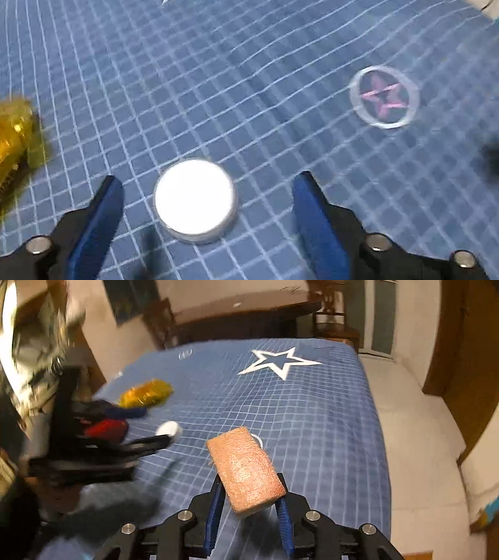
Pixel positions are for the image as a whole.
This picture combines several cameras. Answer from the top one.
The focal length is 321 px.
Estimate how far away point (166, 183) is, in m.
0.144
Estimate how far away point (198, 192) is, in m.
0.140
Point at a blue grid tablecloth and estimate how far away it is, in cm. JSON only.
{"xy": [258, 50], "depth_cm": 20.0}
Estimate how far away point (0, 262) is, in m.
0.065
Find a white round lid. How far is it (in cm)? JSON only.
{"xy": [196, 199], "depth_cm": 13.8}
